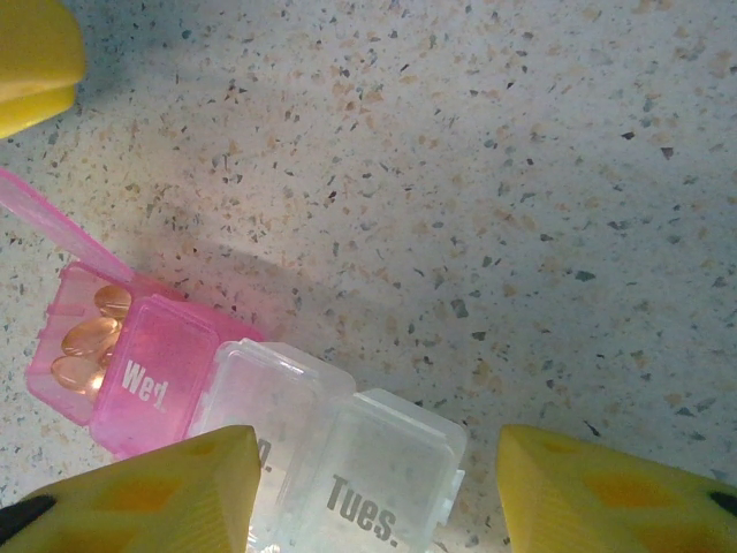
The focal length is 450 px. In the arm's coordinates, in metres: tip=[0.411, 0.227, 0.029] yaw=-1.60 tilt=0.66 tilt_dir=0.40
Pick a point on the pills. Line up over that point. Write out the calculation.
Pills: at (90, 336)
Where the gripper would land: (376, 448)
Gap right in the picture ≈ -0.076 m
Gap up in the picture ≈ 0.024 m
Picture right, in the arm's axes = (cos(yaw), sin(yaw)) = (cos(-1.60), sin(-1.60)) = (-0.029, -1.000)
Picture up, in the arm's axes = (-sin(yaw), cos(yaw)) = (1.000, -0.029)
Move = gap right × picture right + gap up × picture up = -0.076 × (-0.029, -1.000) + 0.024 × (1.000, -0.029) = (0.026, 0.075) m
Target = tip + move = (0.411, 0.227) + (0.026, 0.075) = (0.437, 0.302) m
Length of the move = √(0.026² + 0.075²) = 0.079 m
Already lined up (within 0.02 m)? 0.079 ≥ 0.02, so no
